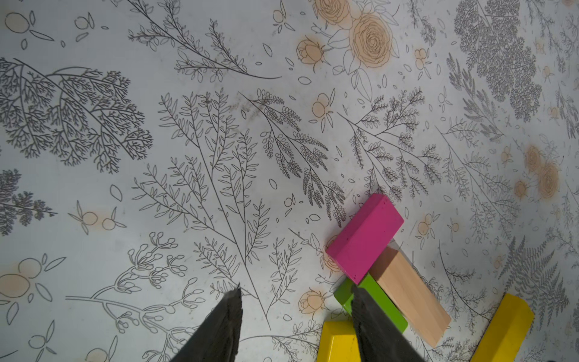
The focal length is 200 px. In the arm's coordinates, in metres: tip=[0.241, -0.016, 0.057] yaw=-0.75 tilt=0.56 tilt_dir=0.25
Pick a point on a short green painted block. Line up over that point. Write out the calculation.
Short green painted block: pixel (344, 297)
Going straight down, the gripper lands at: (268, 257)
Gap right in the image ≈ 0.056 m
Gap up in the image ≈ -0.031 m
Image right, in the arm's axes = (cos(yaw), sin(yaw)) = (cos(-0.75), sin(-0.75)) = (0.732, -0.682)
Image up, in the arm's axes = (-sin(yaw), cos(yaw)) = (0.682, 0.732)
Move = gap right × image right + gap up × image up = 0.056 × (0.732, -0.682) + (-0.031) × (0.682, 0.732) = (0.020, -0.061) m
Goal = tip + move = (0.241, -0.016) + (0.020, -0.061) = (0.261, -0.077) m
Distance to move = √(0.020² + (-0.061)²) = 0.064 m
Lined up before moving (within 0.02 m)? 0.064 ≥ 0.02, so no
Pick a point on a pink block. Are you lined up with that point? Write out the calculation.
Pink block: pixel (360, 243)
Going straight down, the gripper lands at: (268, 257)
Gap right in the image ≈ 0.067 m
Gap up in the image ≈ 0.008 m
Image right, in the arm's axes = (cos(yaw), sin(yaw)) = (cos(-0.75), sin(-0.75)) = (0.732, -0.682)
Image up, in the arm's axes = (-sin(yaw), cos(yaw)) = (0.682, 0.732)
Move = gap right × image right + gap up × image up = 0.067 × (0.732, -0.682) + 0.008 × (0.682, 0.732) = (0.055, -0.040) m
Goal = tip + move = (0.241, -0.016) + (0.055, -0.040) = (0.296, -0.056) m
Distance to move = √(0.055² + (-0.040)²) = 0.068 m
Lined up (within 0.02 m)? 0.068 ≥ 0.02, so no
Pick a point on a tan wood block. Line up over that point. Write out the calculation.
Tan wood block: pixel (393, 273)
Going straight down, the gripper lands at: (268, 257)
Gap right in the image ≈ 0.098 m
Gap up in the image ≈ -0.018 m
Image right, in the arm's axes = (cos(yaw), sin(yaw)) = (cos(-0.75), sin(-0.75)) = (0.732, -0.682)
Image up, in the arm's axes = (-sin(yaw), cos(yaw)) = (0.682, 0.732)
Move = gap right × image right + gap up × image up = 0.098 × (0.732, -0.682) + (-0.018) × (0.682, 0.732) = (0.059, -0.080) m
Goal = tip + move = (0.241, -0.016) + (0.059, -0.080) = (0.300, -0.096) m
Distance to move = √(0.059² + (-0.080)²) = 0.099 m
Lined up before moving (within 0.02 m)? 0.099 ≥ 0.02, so no
